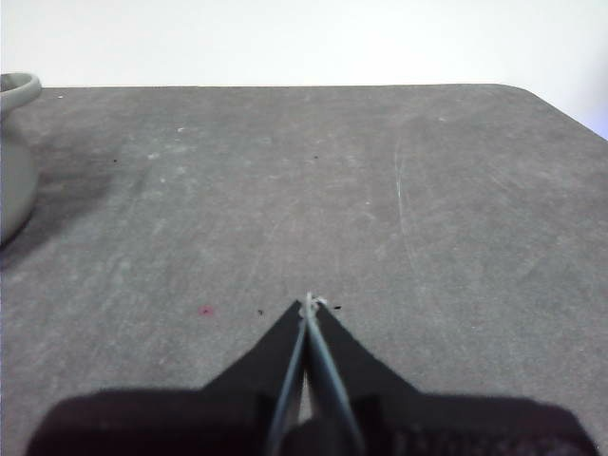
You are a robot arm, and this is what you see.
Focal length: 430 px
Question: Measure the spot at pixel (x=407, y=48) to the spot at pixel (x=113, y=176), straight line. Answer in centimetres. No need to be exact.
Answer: approximately 50 cm

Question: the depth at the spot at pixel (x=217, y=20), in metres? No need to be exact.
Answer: approximately 0.66 m

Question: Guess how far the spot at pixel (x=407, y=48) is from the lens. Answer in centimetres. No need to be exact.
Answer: approximately 70 cm

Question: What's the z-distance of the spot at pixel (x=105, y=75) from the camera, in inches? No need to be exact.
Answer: approximately 27 in

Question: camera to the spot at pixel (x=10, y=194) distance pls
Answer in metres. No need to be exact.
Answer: approximately 0.32 m

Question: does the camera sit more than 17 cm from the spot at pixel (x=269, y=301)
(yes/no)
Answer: yes

